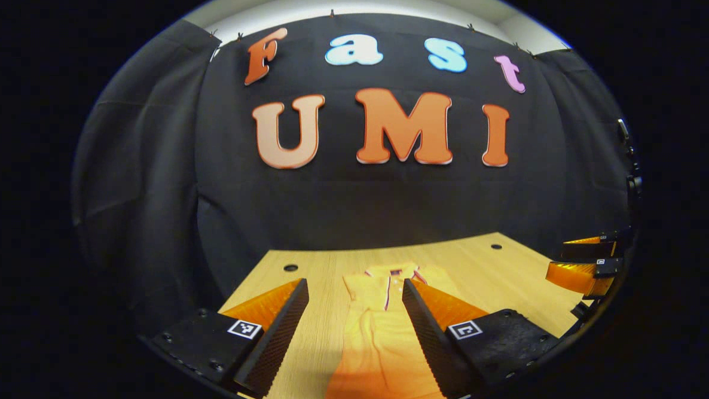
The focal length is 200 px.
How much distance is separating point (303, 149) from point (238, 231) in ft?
1.664

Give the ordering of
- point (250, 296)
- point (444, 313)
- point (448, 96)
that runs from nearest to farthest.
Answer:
point (444, 313) < point (250, 296) < point (448, 96)

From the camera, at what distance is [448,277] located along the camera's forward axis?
495 mm

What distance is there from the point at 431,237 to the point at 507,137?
0.684 meters

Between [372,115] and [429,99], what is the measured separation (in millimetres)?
263

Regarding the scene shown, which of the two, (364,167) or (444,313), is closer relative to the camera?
(444,313)

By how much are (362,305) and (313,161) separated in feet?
1.904

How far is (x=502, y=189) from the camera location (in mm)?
742

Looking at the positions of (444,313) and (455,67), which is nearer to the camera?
(444,313)

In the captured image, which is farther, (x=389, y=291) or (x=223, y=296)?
(x=223, y=296)

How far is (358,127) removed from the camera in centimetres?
67.9

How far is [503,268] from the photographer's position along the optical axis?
18.73 inches

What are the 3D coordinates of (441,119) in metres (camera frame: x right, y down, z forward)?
(0.355, -0.373, 0.663)

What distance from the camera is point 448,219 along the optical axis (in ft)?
2.569

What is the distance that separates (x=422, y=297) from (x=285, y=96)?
811 millimetres

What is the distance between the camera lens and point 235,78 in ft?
1.912

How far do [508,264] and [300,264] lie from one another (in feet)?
2.582

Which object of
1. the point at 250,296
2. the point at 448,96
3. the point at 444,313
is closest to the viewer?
the point at 444,313

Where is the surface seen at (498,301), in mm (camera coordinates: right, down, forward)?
(389, 313, 332)

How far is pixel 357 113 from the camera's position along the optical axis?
26.10 inches

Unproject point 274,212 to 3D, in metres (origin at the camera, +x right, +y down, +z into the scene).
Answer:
(-0.332, 0.059, 0.745)

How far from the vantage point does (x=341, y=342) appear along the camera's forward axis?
1.012ft

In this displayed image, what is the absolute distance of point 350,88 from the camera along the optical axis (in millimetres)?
629
